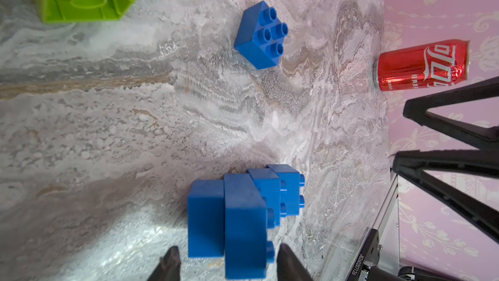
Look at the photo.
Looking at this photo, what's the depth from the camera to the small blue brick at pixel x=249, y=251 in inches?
3.8
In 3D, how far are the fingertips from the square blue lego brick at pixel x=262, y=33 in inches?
5.0
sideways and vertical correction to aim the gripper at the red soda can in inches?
12.1 right and 1.1 up
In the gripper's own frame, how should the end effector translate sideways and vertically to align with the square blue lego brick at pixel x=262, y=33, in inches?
0.9 right and 3.1 up
